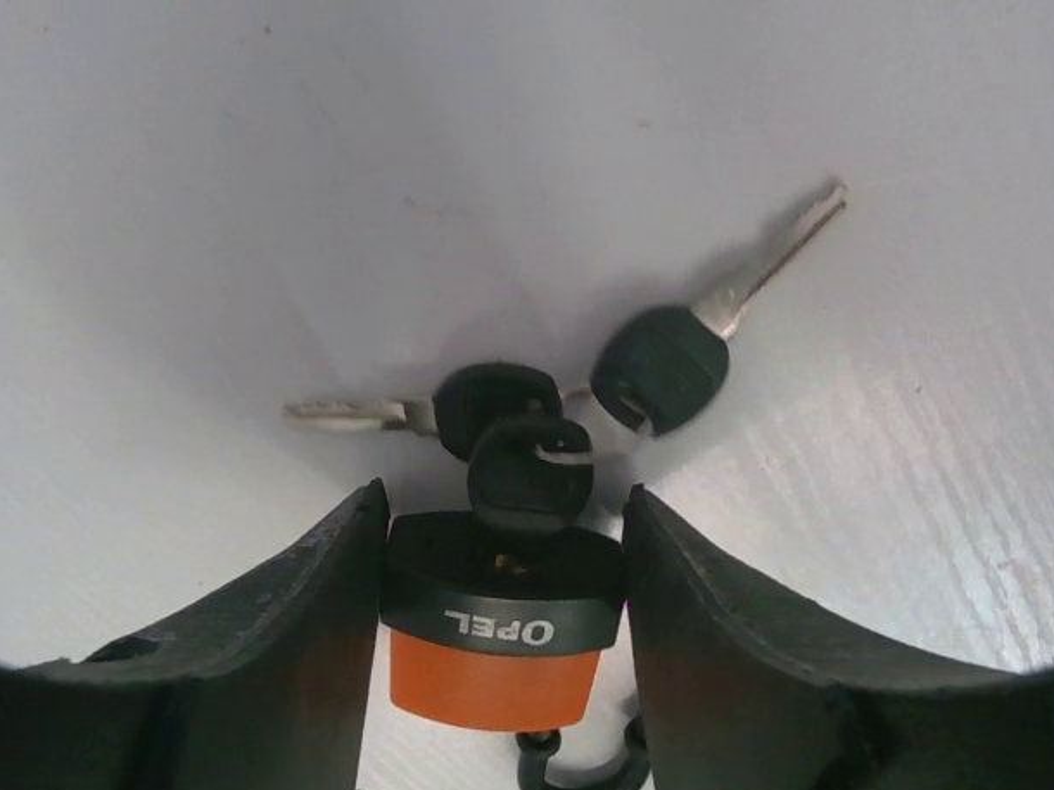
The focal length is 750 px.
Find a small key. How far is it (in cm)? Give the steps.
Position in the image: (657, 375)
Endpoints: (614, 417), (843, 187)
Size in pixels = sqrt((843 - 614)**2 + (417 - 187)**2) = 325 px
Real size ~ 5.6 cm
Depth = focal length * real size / size in pixels = 750 * 5.6 / 325 = 12.9 cm
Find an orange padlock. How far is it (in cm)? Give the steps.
Position in the image: (500, 604)
Endpoints: (483, 728), (510, 535)
Size in pixels = sqrt((510 - 483)**2 + (728 - 535)**2) = 195 px
Real size ~ 3.5 cm
Depth = focal length * real size / size in pixels = 750 * 3.5 / 195 = 13.5 cm
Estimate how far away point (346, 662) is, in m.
0.10
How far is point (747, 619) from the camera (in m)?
0.08
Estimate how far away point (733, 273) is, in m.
0.13
